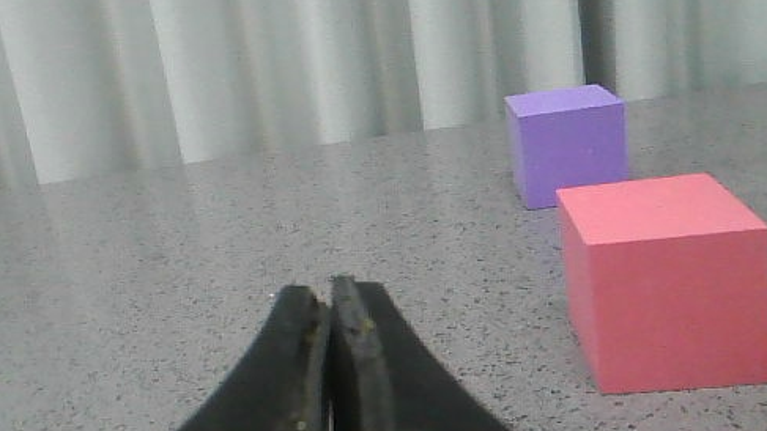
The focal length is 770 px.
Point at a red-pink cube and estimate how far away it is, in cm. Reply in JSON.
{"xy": [666, 254], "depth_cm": 27.0}
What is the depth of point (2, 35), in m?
0.70
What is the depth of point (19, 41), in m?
0.70
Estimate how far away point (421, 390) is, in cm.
8.5
